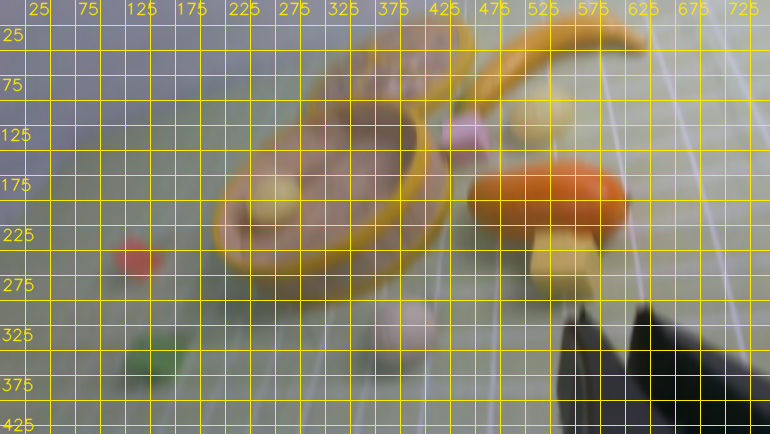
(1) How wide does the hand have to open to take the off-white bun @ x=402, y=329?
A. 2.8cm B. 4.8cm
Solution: B.
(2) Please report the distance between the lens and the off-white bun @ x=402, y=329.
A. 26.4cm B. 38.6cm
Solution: B.
